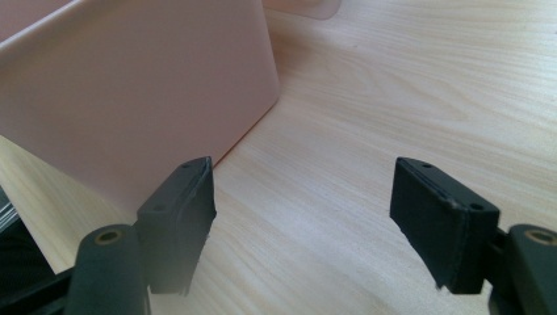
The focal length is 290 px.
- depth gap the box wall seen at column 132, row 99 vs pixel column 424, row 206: 49 millimetres.
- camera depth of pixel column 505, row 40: 213 millimetres.
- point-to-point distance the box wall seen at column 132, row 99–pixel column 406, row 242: 155 millimetres.
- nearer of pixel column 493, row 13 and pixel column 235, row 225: Pixel column 235, row 225.
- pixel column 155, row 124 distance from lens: 147 millimetres.
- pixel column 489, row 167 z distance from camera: 163 millimetres.
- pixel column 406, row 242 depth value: 151 millimetres.
